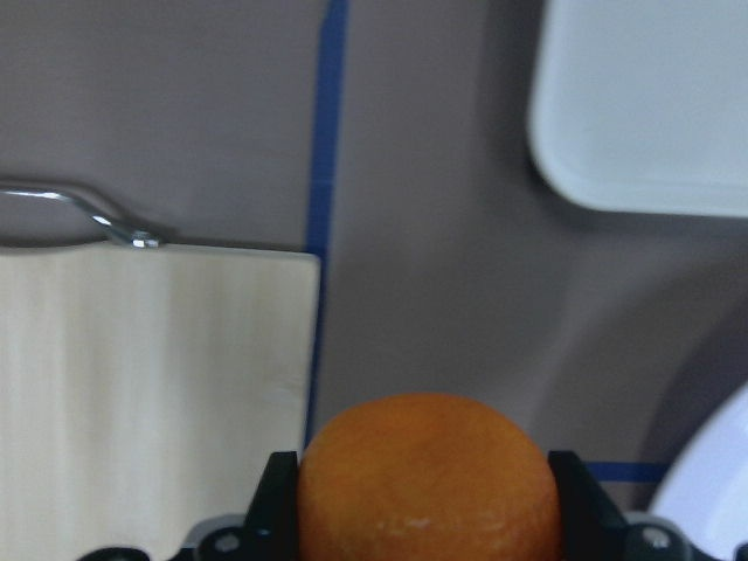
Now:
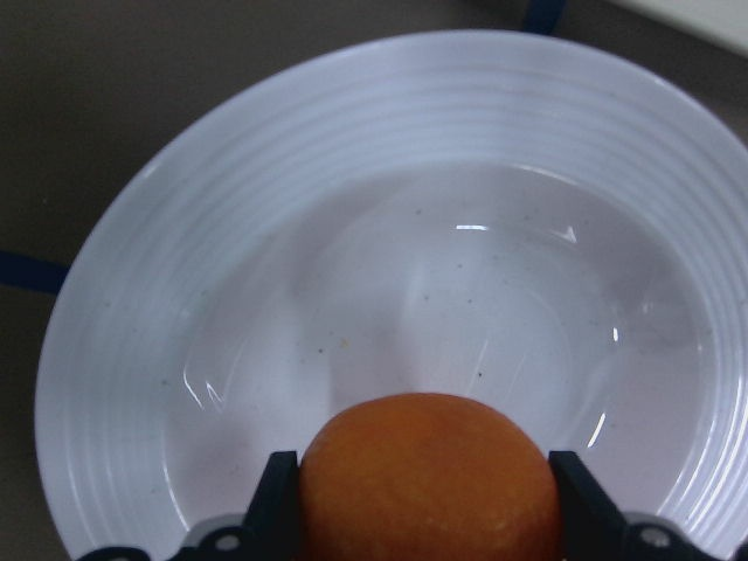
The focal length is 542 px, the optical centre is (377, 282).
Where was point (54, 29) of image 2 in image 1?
[615, 314]
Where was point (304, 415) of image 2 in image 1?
out of view
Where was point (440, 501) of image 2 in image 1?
moved
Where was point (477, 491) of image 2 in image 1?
moved
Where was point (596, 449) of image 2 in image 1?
out of view
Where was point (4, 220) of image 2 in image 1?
[583, 429]
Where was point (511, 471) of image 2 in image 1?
moved
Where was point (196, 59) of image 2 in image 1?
[698, 308]
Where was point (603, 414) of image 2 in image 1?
out of view
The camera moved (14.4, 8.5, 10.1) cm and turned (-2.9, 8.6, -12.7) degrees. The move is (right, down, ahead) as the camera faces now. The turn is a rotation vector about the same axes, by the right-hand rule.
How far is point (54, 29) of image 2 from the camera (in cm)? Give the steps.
Same point in image 1: (615, 314)
Lens distortion: small
Corrected for the turn = (615, 314) rotated by (2.9, -8.6, 12.7) degrees = (514, 326)
Shift in x = 514 - 54 = 460 px
Pixels from centre = 514 - 377 = 137 px
Depth = (focal length * move right - pixels from centre * move ahead) / shift = (542 * 14.4 - 137 * 10.1) / 460 = (7804.8 - 1383.7) / 460 = 6421.1 / 460 = 14.0 cm
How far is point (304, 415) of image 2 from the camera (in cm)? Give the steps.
Same point in image 1: out of view, so can't triangulate
Estimated depth ≈ 17.6 cm
